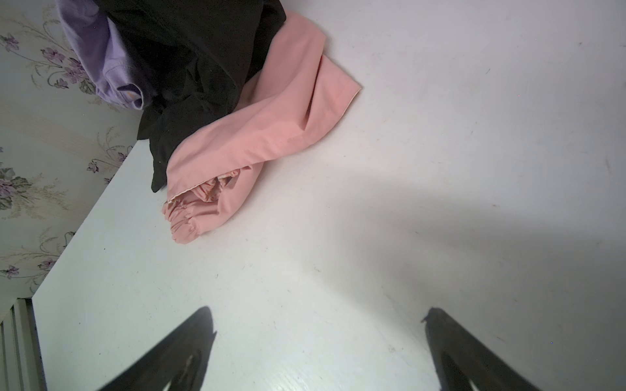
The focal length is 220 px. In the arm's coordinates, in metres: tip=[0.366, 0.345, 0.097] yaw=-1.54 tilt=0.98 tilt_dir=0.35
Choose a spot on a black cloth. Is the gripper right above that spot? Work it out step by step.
Black cloth: at (229, 34)
Where the gripper would land: (363, 312)
Gap right in the image ~ -0.098 m
Gap up in the image ~ 0.251 m
Image right, in the arm's axes = (cos(yaw), sin(yaw)) = (cos(-1.54), sin(-1.54)) = (0.031, -1.000)
Image up, in the arm's axes = (-sin(yaw), cos(yaw)) = (1.000, 0.031)
Move = gap right * image right + gap up * image up = -0.098 * (0.031, -1.000) + 0.251 * (1.000, 0.031) = (0.248, 0.106) m
Goal = tip + move = (0.366, 0.345) + (0.248, 0.106) = (0.614, 0.451) m
Length of the move = sqrt(0.248**2 + 0.106**2) = 0.270 m
Lined up (within 0.02 m)? 0.270 >= 0.02, so no
